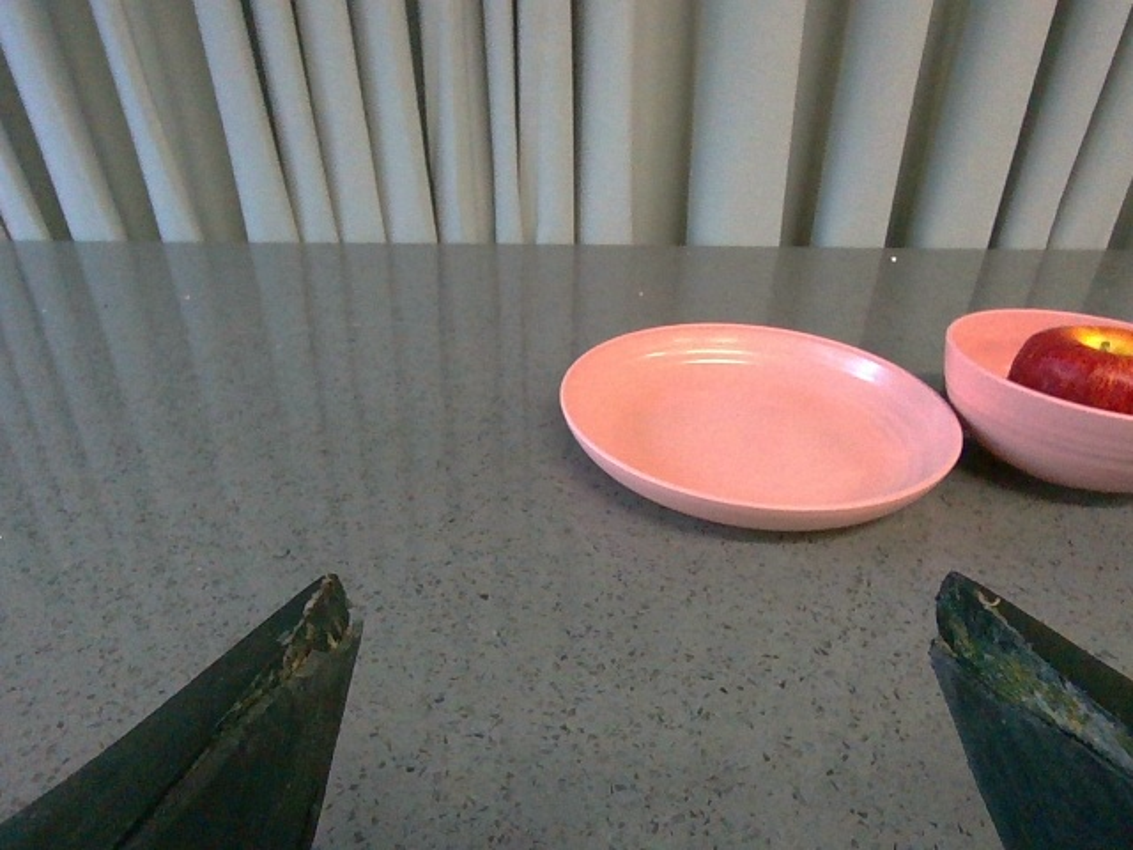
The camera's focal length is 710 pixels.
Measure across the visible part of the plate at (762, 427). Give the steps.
Physical size ≈ 18.3 cm
Opposite edges: (559, 399), (959, 456)
Apparent size = √((959 - 559)² + (456 - 399)²) = 404 px
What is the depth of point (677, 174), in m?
0.71
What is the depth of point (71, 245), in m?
0.72
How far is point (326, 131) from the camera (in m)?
0.66
